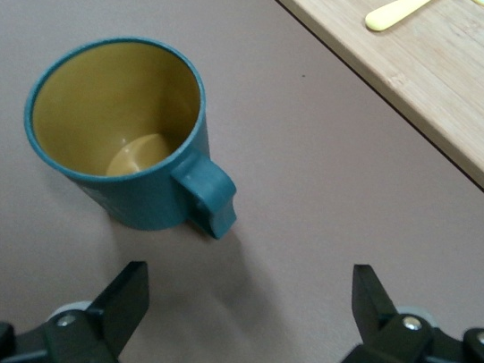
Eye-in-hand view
Input: If the cup were pushed straight away from the handle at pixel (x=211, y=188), which way would it move from the camera's view, left or right?
(A) right
(B) left
Output: B
Input: If the image were flipped left-to-right, on which side of the cup would the handle be, left or right?
(A) right
(B) left
Output: B
Input: With the gripper at the image centre, which of its sides is more likely to bump the cutting board at pixel (x=465, y=68), left or right?
(A) left
(B) right
Output: B
